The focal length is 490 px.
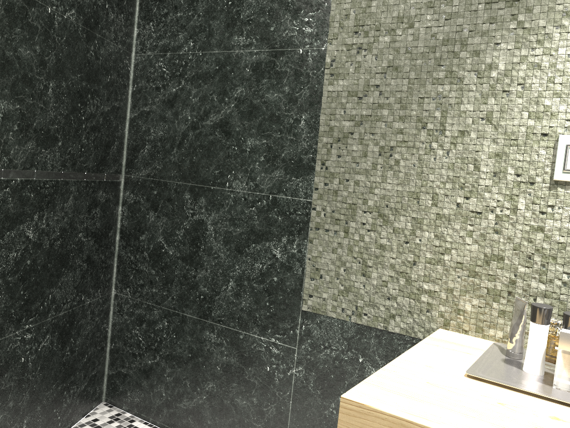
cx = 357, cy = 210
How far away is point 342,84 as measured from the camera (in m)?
1.71

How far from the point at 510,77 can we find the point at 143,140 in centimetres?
160

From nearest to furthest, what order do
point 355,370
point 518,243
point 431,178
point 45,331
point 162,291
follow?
point 518,243 < point 431,178 < point 355,370 < point 45,331 < point 162,291

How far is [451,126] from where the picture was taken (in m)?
1.53

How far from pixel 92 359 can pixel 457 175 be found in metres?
1.80

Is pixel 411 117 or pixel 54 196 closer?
pixel 411 117

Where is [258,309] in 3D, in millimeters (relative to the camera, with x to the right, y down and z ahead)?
(-385, 383, 1880)

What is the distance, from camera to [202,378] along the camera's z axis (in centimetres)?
201

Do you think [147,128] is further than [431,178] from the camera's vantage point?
Yes

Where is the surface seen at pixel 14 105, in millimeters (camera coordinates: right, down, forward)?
(-1074, -327, 1522)

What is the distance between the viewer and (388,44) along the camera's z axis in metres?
1.63

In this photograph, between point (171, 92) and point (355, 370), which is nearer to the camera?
point (355, 370)

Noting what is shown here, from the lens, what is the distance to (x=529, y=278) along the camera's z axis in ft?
4.66

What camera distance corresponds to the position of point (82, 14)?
5.95ft

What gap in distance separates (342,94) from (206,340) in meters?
1.14

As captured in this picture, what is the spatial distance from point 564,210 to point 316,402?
3.54 feet

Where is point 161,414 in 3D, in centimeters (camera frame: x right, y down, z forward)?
(-86, 89, 212)

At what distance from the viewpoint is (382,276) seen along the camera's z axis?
1634 millimetres

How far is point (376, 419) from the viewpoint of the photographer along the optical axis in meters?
0.94

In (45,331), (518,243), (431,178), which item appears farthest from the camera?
(45,331)

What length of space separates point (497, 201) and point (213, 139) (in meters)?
1.17

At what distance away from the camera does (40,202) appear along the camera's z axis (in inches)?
66.8

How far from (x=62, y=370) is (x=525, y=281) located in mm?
1799
